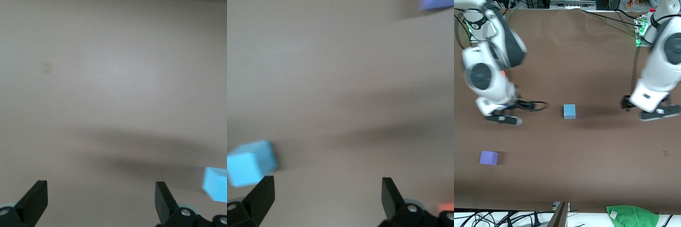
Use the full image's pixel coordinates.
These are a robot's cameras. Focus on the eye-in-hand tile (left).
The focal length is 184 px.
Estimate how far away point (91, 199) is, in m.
0.509
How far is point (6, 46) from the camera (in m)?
0.474
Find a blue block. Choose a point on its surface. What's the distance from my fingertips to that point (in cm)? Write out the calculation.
Where the fingertips would meet: at (102, 184), depth ≈ 16.4 cm
Blue block: at (224, 186), depth ≈ 41.8 cm
Forward = object depth - fingertip depth = 41.8 - 16.4 = 25.4 cm
Right of the fingertips ≈ 26.6 cm
Down from the fingertips ≈ 10.0 cm
Total distance = √(forward² + right² + down²) = √(25.4² + 26.6² + 10.0²) = 38.1 cm
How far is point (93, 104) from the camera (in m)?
0.477
